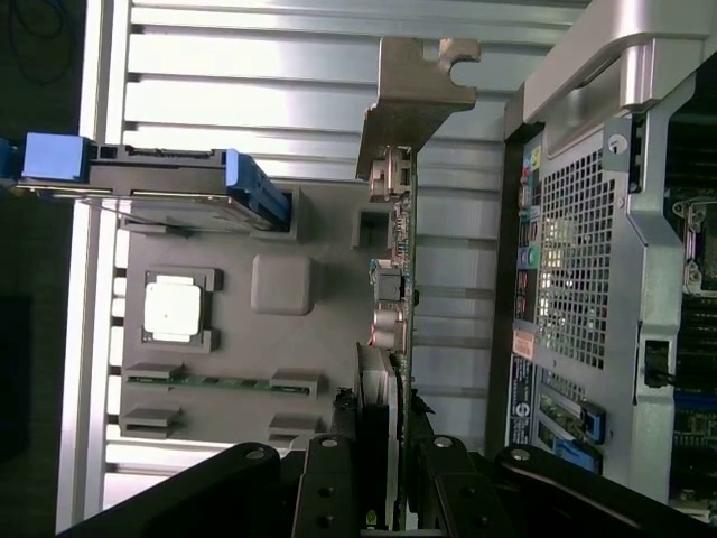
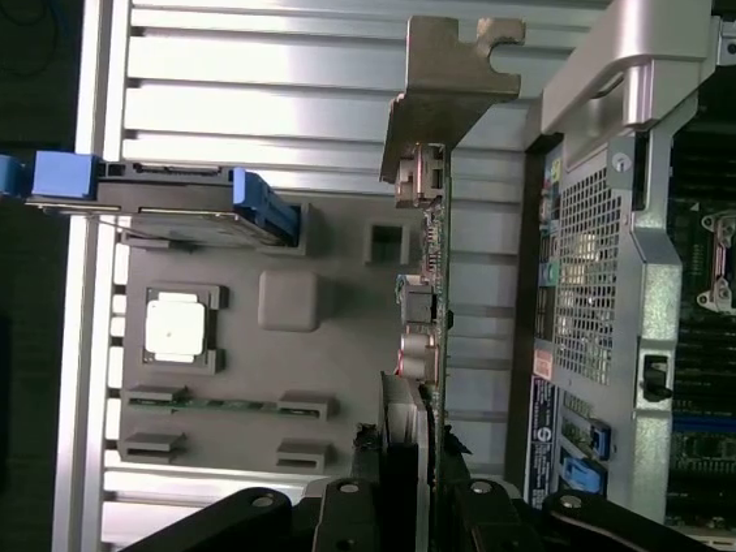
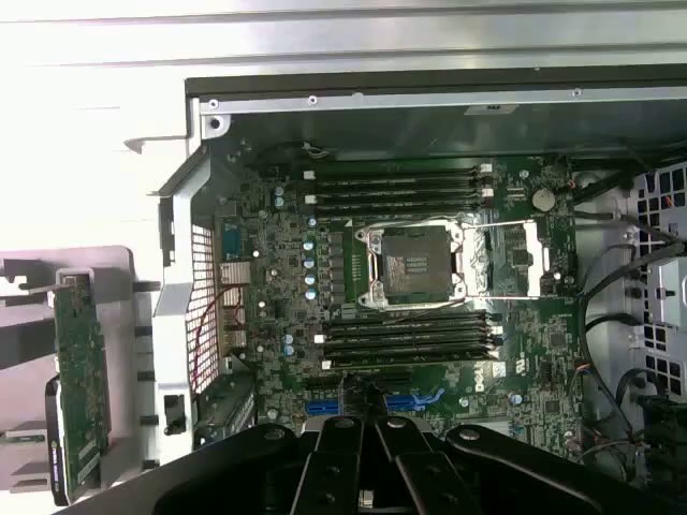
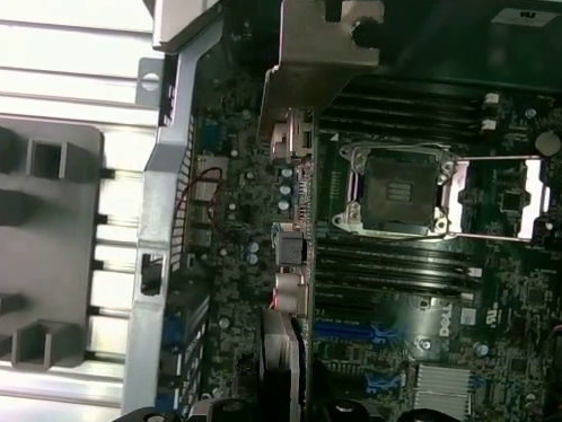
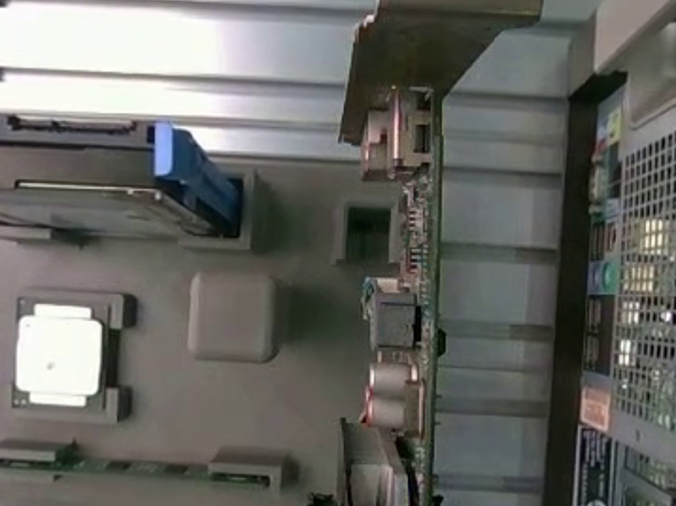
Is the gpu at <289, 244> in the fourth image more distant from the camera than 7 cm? Yes.
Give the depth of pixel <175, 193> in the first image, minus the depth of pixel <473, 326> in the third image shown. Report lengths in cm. -16.0 cm.
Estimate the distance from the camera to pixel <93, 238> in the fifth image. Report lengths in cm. ~38.4 cm.
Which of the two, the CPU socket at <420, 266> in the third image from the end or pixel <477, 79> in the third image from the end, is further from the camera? The CPU socket at <420, 266> in the third image from the end.
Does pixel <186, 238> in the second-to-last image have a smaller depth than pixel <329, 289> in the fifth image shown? Yes.
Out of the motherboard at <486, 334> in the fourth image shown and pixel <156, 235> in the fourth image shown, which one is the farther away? The motherboard at <486, 334> in the fourth image shown.
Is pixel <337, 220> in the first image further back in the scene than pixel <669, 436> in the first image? Yes.
